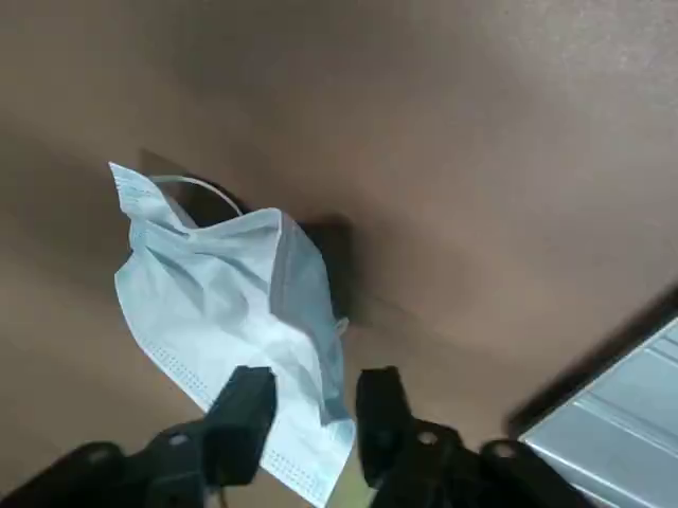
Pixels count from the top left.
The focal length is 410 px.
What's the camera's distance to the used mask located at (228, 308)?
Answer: around 21.0 centimetres
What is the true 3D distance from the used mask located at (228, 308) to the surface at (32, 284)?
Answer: around 14.7 centimetres
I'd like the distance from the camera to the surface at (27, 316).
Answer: around 27.7 centimetres
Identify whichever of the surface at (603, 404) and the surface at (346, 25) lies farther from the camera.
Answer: the surface at (603, 404)
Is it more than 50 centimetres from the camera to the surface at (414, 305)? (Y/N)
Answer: N
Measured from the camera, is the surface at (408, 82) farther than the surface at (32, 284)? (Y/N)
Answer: N
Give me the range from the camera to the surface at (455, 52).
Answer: around 14.3 centimetres
